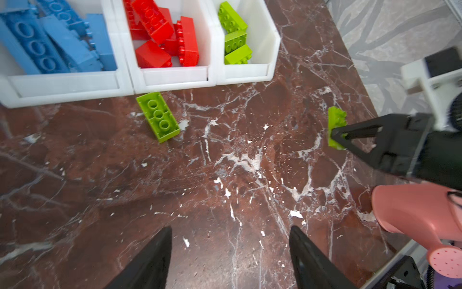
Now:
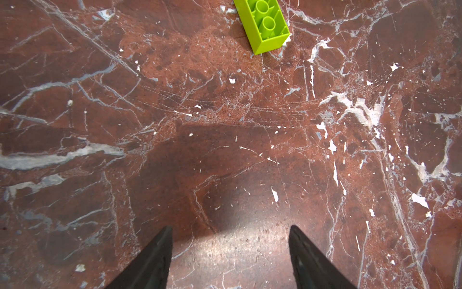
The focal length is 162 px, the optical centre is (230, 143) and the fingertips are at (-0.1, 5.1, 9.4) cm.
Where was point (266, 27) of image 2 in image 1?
[163, 127]
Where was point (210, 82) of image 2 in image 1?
[126, 170]
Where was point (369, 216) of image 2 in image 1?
[261, 236]
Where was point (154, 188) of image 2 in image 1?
[81, 267]
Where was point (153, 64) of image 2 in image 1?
[76, 167]
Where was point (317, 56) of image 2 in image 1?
[209, 132]
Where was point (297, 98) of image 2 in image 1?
[197, 165]
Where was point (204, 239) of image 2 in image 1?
out of view
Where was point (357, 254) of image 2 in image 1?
[256, 268]
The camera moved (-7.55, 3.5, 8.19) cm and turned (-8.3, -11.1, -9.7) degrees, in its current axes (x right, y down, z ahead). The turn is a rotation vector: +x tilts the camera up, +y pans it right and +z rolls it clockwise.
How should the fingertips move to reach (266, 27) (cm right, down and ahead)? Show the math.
Match in image 1: (163, 127)
Lens distortion: small, but non-square pixels can throw off triangulation
Depth ≈ 15.9 cm
Right of the camera ≈ 3.6 cm
Down from the camera ≈ -10.6 cm
From the fingertips = (right, down, depth) - fingertips = (3.6, -10.6, 15.9) - (-0.1, 5.1, 9.4) = (3.7, -15.7, 6.5) cm
If I closed now, would that point be between the fingertips? no
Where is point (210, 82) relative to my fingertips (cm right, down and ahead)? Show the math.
Match in image 1: (126, 170)
Lens distortion: small, but non-square pixels can throw off triangulation
Depth ≈ 15.7 cm
Right of the camera ≈ -1.9 cm
Down from the camera ≈ -5.5 cm
From the fingertips = (right, down, depth) - fingertips = (-1.9, -5.5, 15.7) - (-0.1, 5.1, 9.4) = (-1.8, -10.6, 6.3) cm
If I closed now, would that point be between the fingertips? no
